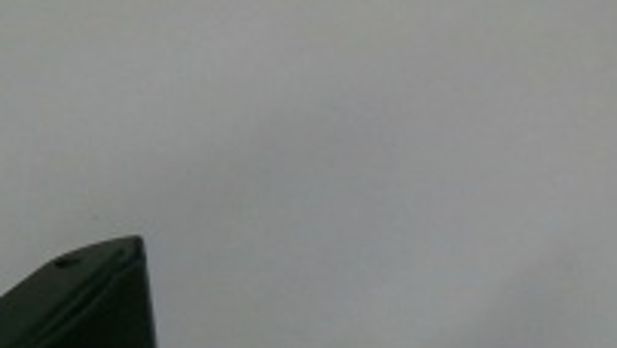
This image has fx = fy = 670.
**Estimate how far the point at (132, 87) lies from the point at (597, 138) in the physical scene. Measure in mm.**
Approximately 124 mm

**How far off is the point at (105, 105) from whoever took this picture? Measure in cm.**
Approximately 18.2 cm

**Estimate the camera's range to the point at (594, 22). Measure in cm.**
Approximately 19.5 cm

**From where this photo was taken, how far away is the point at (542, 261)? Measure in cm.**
Approximately 14.5 cm

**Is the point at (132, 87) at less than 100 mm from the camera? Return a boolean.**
False

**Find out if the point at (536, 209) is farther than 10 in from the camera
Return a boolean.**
False

